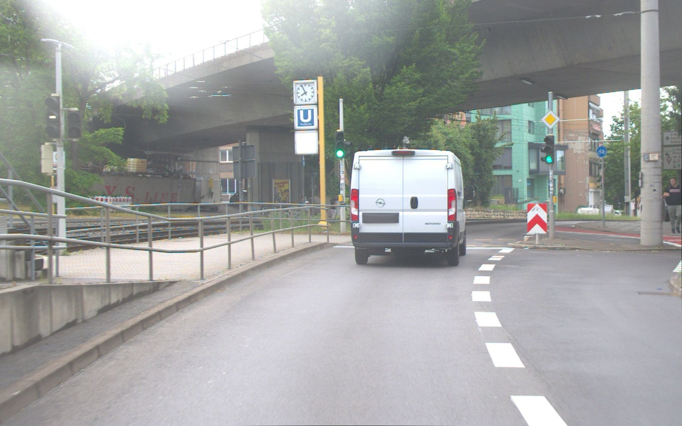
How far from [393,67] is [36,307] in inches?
1275

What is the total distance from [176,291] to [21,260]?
206cm

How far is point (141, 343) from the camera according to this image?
11.6 metres

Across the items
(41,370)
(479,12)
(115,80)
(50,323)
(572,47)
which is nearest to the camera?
(41,370)

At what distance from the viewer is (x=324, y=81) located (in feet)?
124

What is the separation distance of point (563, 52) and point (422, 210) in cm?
2960

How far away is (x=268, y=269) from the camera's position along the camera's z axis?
21.5m

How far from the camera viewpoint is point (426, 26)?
3970cm

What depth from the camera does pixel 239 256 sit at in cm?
2357

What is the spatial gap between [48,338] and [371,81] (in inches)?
1112

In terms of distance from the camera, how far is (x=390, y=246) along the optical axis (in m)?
22.2

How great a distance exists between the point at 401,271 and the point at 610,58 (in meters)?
28.6

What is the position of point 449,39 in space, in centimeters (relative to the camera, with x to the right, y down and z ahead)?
(360, -550, 3971)

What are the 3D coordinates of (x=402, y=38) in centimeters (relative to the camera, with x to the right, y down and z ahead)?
(202, -535, 3858)

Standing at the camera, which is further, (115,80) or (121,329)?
(115,80)

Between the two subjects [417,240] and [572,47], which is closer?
[417,240]

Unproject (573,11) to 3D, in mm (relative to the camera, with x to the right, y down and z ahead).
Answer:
(9367, -7794, 48529)

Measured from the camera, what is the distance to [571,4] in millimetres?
47612

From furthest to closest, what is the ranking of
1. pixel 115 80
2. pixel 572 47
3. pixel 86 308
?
pixel 115 80 > pixel 572 47 > pixel 86 308

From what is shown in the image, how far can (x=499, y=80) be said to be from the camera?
54957 mm

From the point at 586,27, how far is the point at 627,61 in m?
2.10

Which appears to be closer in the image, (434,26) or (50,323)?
(50,323)

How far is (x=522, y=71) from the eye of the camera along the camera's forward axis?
53028 mm
